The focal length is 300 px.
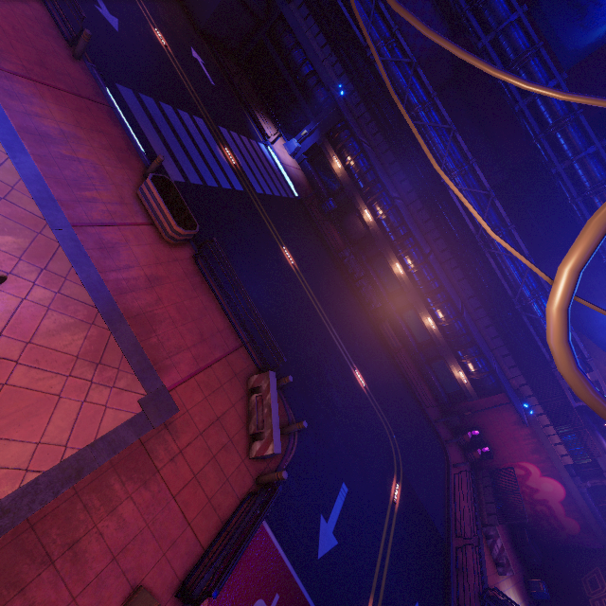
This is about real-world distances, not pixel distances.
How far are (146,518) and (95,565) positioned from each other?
1025 mm

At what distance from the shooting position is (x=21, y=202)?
284 inches

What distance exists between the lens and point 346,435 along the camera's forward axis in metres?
13.6

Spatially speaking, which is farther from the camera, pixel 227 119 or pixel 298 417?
pixel 227 119

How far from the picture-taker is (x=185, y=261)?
34.4 feet

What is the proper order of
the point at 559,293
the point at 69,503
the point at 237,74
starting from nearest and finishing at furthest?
the point at 559,293
the point at 69,503
the point at 237,74

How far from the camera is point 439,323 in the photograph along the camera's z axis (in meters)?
24.5

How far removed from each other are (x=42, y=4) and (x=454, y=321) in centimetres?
2792

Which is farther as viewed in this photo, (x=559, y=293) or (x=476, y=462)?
(x=476, y=462)

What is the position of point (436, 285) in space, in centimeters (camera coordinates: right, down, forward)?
(1068, -140, 2416)

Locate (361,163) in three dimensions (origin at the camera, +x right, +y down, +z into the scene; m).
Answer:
(4.65, -11.14, 24.17)

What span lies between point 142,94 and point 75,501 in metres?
15.3

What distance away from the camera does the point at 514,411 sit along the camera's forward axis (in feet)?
77.2

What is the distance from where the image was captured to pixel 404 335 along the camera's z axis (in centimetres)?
2586

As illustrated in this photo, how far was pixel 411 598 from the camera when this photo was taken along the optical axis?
471 inches

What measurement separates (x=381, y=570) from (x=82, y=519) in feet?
35.8

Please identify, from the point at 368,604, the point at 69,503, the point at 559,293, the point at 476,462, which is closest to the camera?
the point at 559,293

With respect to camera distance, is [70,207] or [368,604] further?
[368,604]

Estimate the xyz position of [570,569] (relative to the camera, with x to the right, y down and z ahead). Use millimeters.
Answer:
(20401, 20329, 23109)

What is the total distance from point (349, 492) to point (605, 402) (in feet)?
35.9

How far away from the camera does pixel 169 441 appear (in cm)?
737

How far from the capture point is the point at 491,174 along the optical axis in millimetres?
29672

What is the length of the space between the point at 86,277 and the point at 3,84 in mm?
5999
